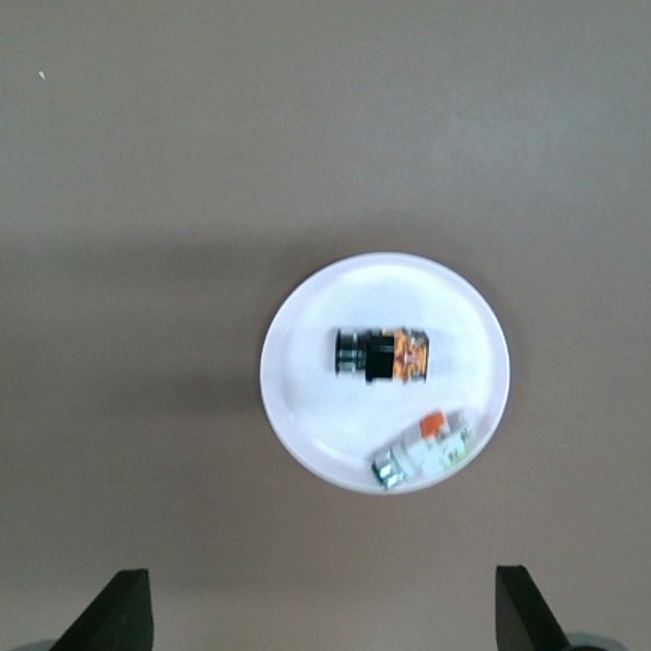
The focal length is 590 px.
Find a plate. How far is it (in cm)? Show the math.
Location: (333, 419)
Endpoints: (260, 374), (508, 374)
Apparent span = 508 − 260 = 248 px
True span ≈ 18.4 cm
Depth = focal length × true span ÷ apparent span = 590 × 18.4 ÷ 248 = 43.8 cm
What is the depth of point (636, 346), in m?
0.44
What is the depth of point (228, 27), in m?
0.39
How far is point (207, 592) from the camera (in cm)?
50.8
